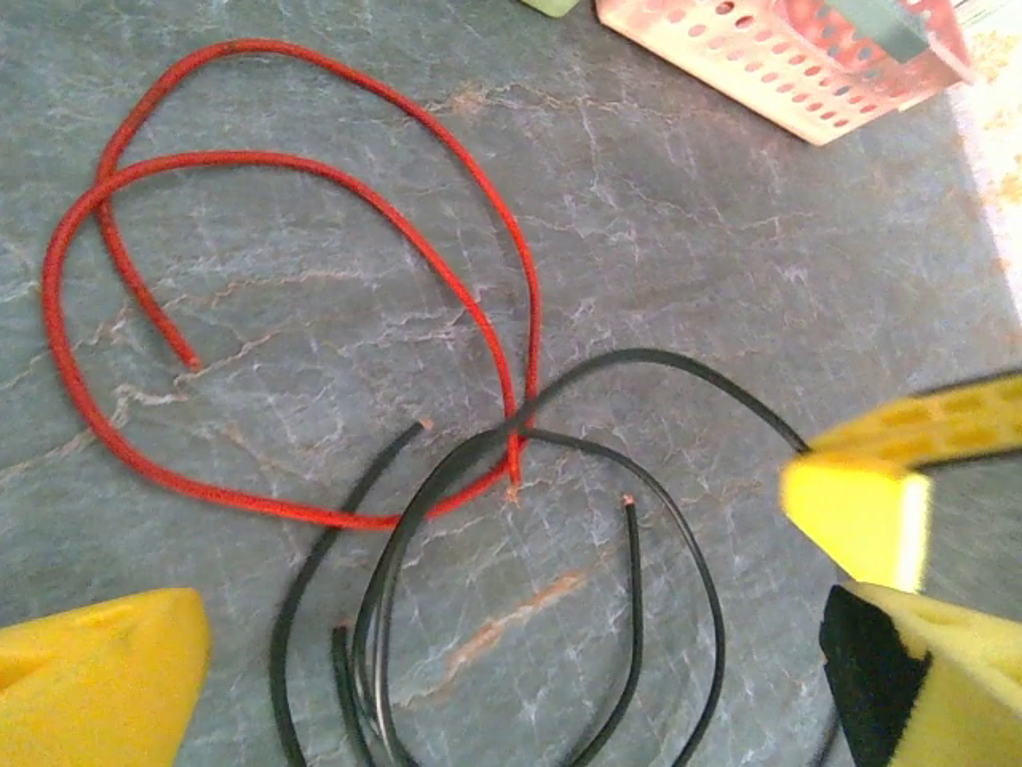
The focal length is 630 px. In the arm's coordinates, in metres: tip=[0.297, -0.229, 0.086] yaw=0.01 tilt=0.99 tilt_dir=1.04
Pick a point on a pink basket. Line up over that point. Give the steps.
Pink basket: pixel (792, 59)
Spot straight below the gripper: (324, 616)
Error right in the image ≈ 0.200 m
Error up in the image ≈ 0.259 m
Image right, in the arm's axes = (cos(yaw), sin(yaw)) = (cos(0.01), sin(0.01)) = (1.000, 0.010)
Image up, in the arm's axes = (-sin(yaw), cos(yaw)) = (-0.010, 1.000)
Move = error right × image right + error up × image up = 0.200 × (1.000, 0.010) + 0.259 × (-0.010, 1.000) = (0.197, 0.261) m
New position = tip + move = (0.297, -0.229) + (0.197, 0.261) = (0.494, 0.032) m
Length of the move = √(0.197² + 0.261²) = 0.327 m
Lined up before the move (within 0.02 m)? 0.327 ≥ 0.02, so no
